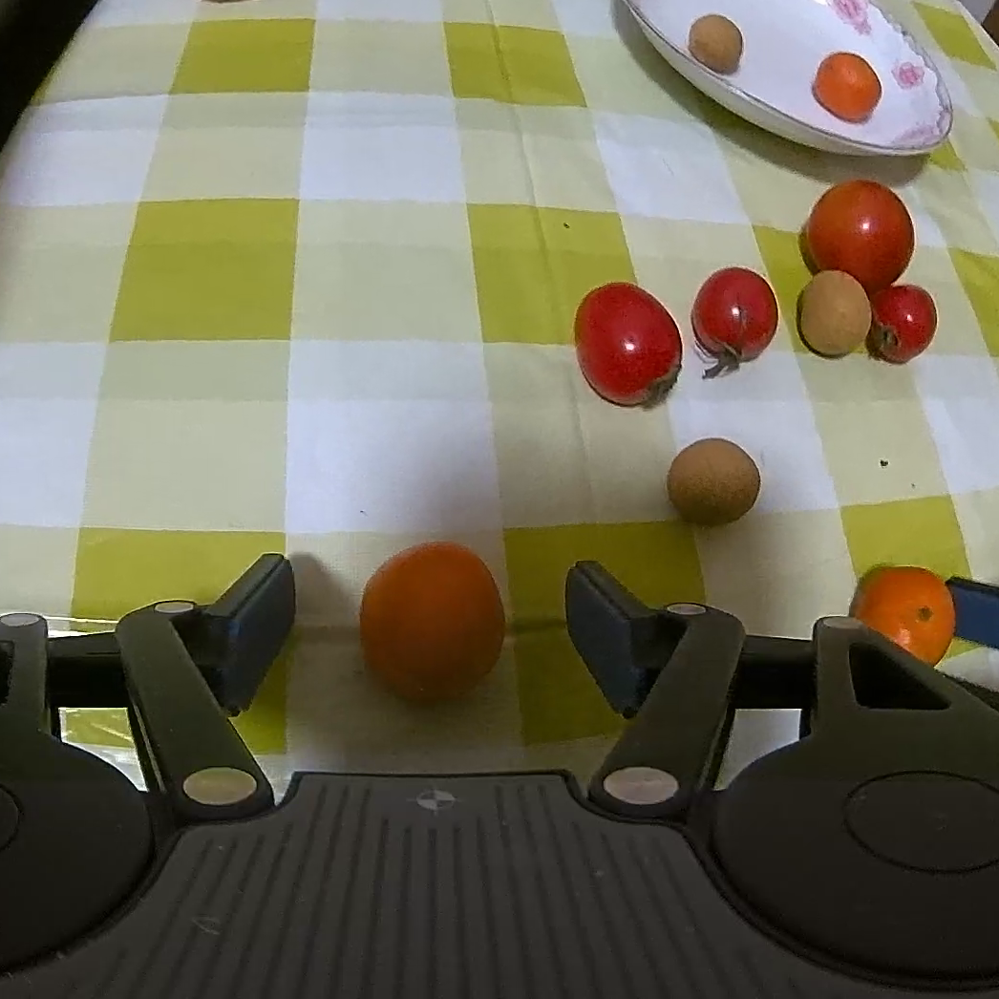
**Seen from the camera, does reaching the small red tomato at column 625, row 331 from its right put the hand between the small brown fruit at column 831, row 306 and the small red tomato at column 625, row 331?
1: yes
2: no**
1

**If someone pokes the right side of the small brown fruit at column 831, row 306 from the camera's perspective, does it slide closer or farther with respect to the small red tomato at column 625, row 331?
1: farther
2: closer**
2

